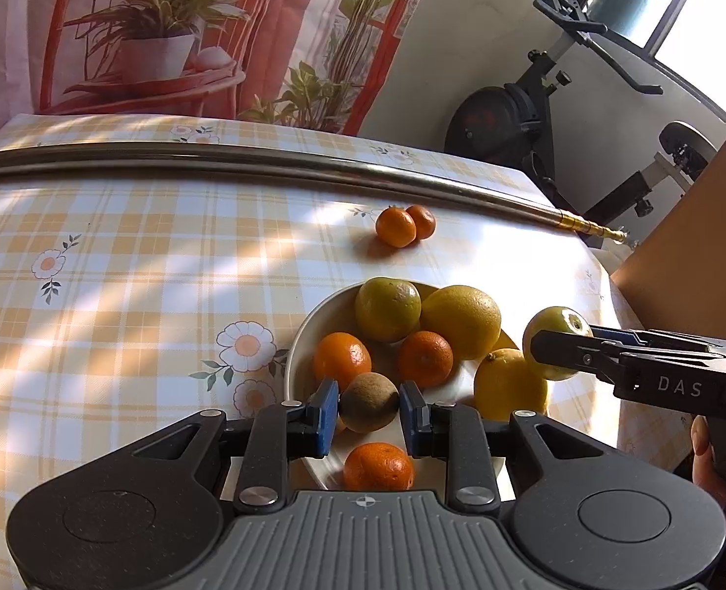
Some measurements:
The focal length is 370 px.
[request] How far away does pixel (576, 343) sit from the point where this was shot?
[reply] Estimated at 167 mm.
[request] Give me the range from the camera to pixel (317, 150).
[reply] It's 434 mm away.
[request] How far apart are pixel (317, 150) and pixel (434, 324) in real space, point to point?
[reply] It's about 289 mm.
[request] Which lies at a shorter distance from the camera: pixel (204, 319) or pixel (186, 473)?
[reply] It's pixel (186, 473).
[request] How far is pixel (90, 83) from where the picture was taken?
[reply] Looks like 394 mm.
